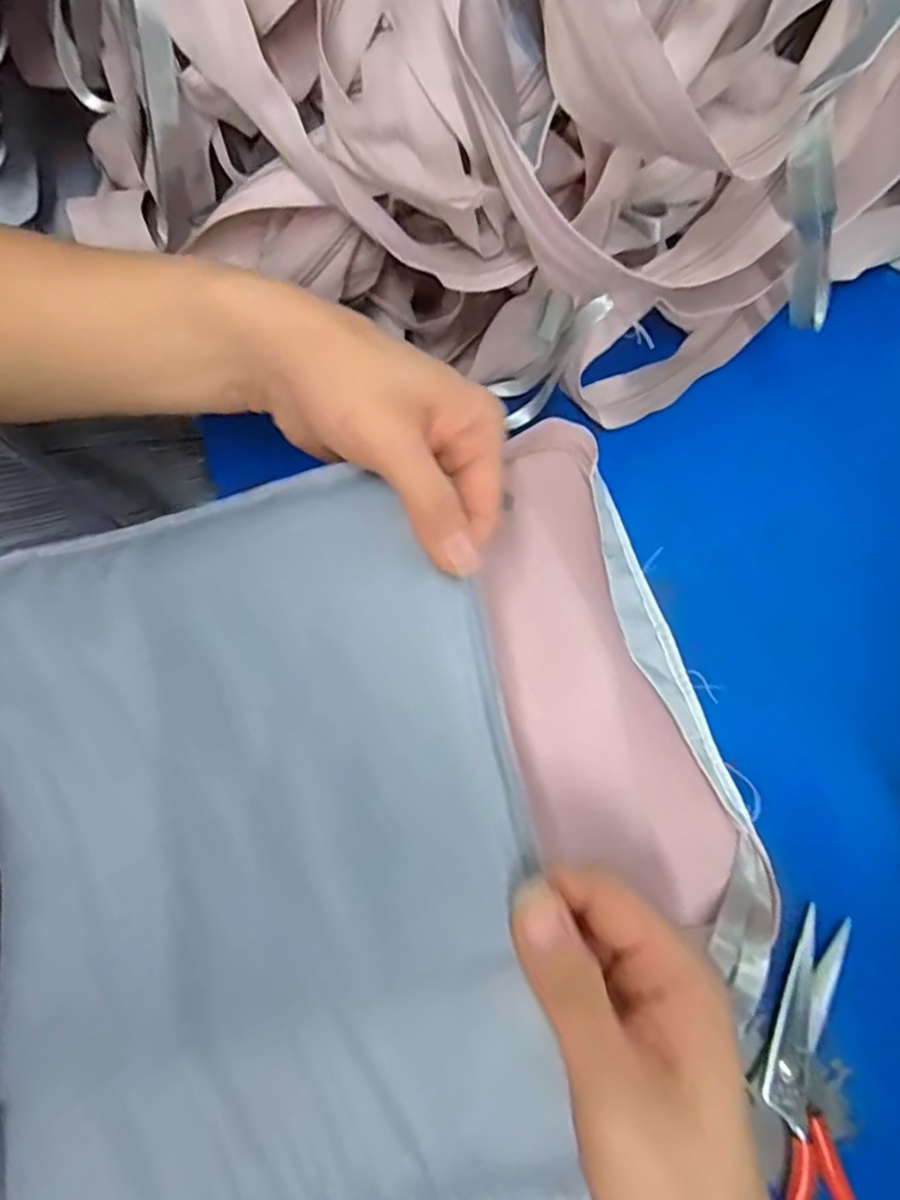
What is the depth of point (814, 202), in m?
0.300
